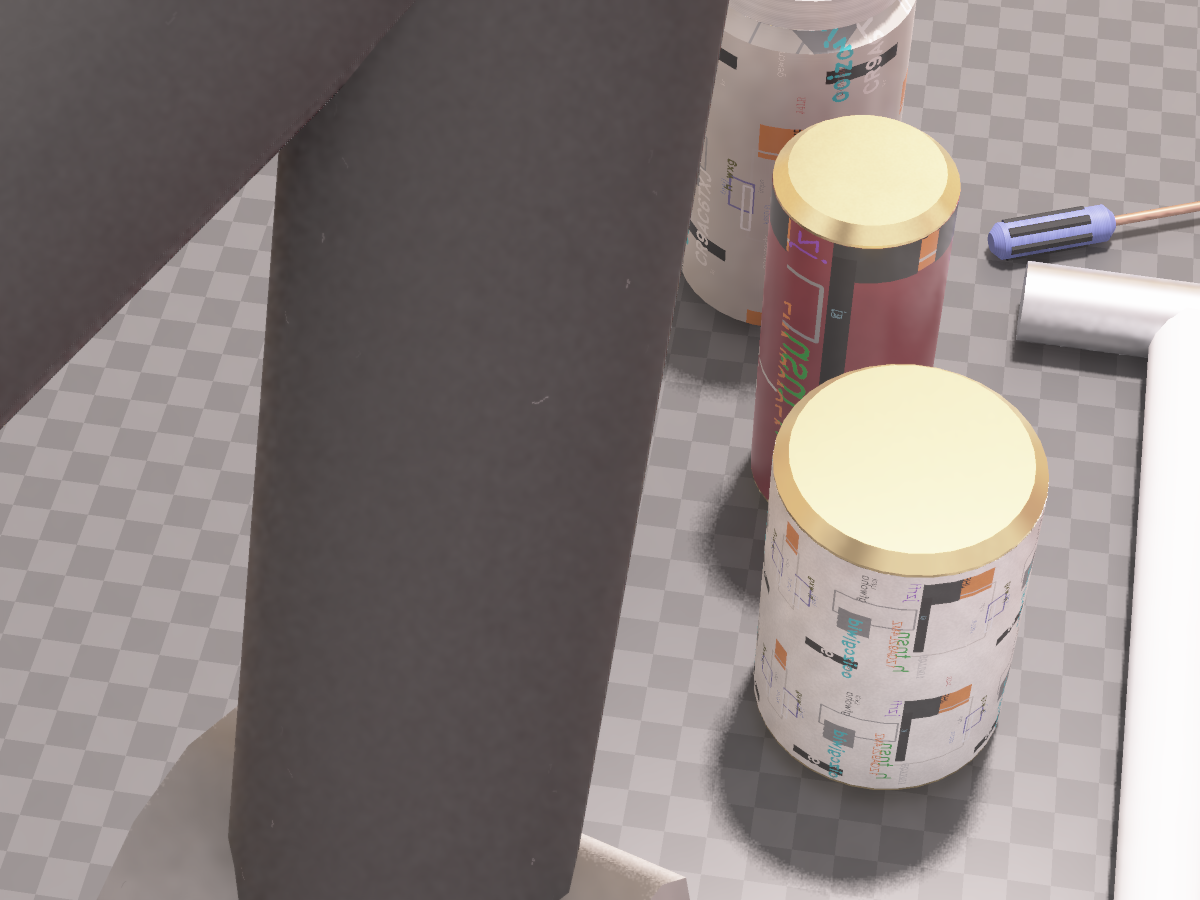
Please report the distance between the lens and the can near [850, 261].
71.9 cm
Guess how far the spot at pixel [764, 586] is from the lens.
72.8 cm
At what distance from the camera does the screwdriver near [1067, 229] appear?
88.6 cm
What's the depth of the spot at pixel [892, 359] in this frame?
75.2 cm
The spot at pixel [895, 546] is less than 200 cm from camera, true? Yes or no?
yes
